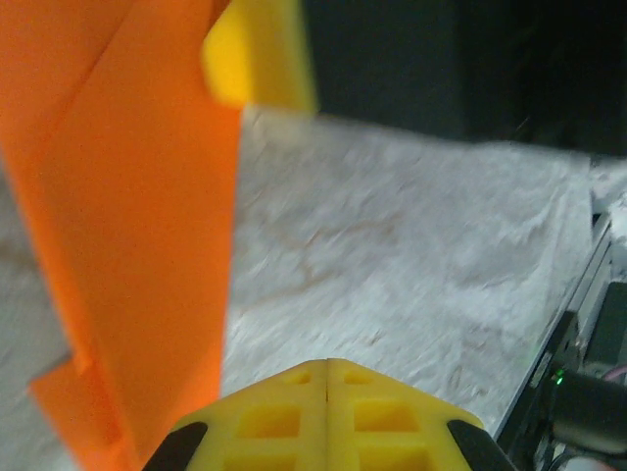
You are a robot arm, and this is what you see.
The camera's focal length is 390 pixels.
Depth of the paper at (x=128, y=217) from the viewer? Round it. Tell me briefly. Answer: I'd estimate 0.10 meters.
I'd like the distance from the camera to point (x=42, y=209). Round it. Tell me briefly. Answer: Looks like 0.08 meters.
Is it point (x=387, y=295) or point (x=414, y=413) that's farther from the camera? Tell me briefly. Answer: Point (x=387, y=295) is more distant.
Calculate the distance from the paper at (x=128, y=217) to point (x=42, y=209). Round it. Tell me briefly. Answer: About 0.02 meters.
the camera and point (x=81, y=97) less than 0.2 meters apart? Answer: Yes.
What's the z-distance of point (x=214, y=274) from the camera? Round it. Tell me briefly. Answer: Approximately 0.11 meters.
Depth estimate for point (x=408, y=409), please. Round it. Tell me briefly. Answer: It's roughly 0.07 meters from the lens.
